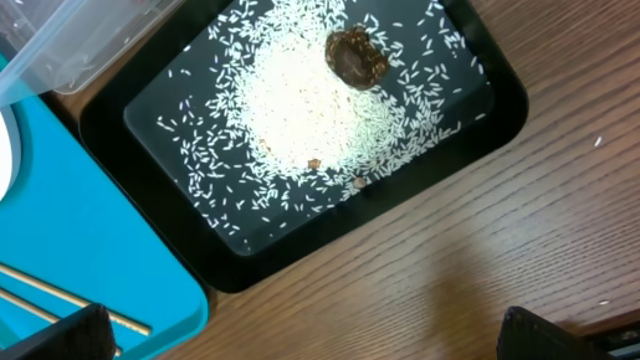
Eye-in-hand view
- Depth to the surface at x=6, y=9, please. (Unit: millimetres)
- around 304 mm
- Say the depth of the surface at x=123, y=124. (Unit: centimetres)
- around 32.8 cm
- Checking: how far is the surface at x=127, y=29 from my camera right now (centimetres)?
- around 29.0 cm
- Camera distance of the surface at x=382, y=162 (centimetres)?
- around 30.1 cm
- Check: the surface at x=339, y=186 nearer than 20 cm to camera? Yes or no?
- no
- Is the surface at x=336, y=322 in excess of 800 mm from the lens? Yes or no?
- no
